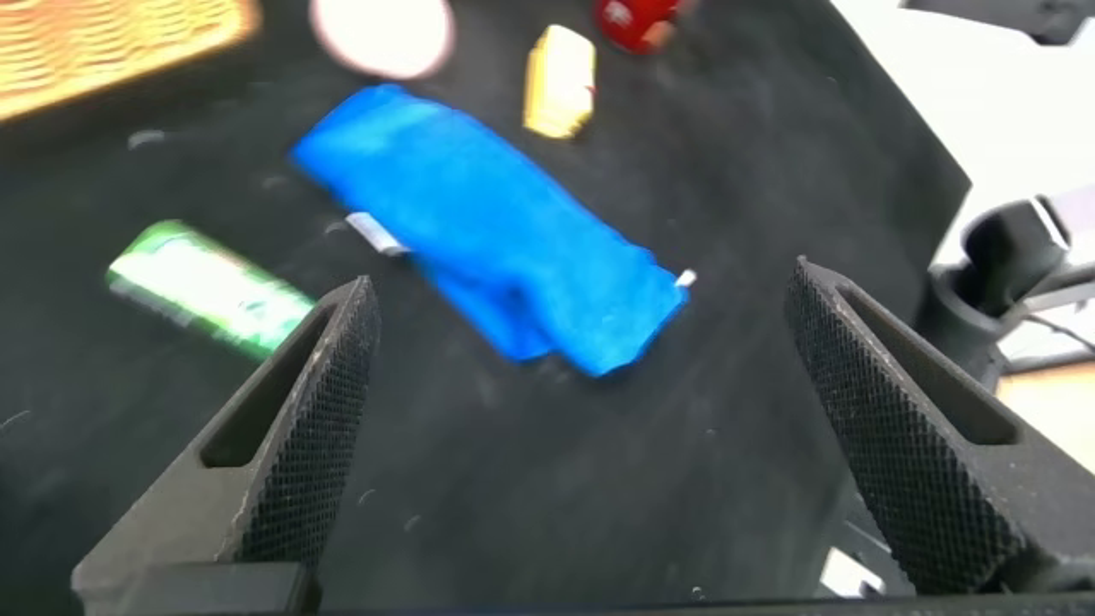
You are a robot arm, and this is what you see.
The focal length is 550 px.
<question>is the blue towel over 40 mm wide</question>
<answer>yes</answer>
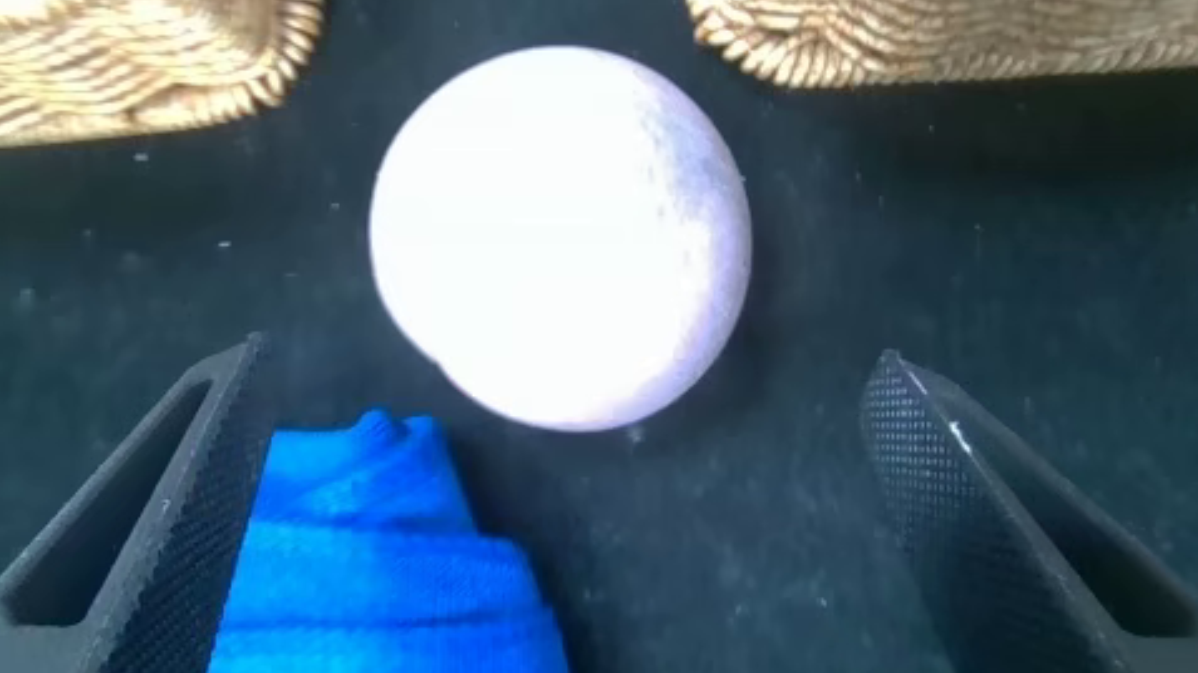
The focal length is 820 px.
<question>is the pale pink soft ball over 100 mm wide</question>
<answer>no</answer>
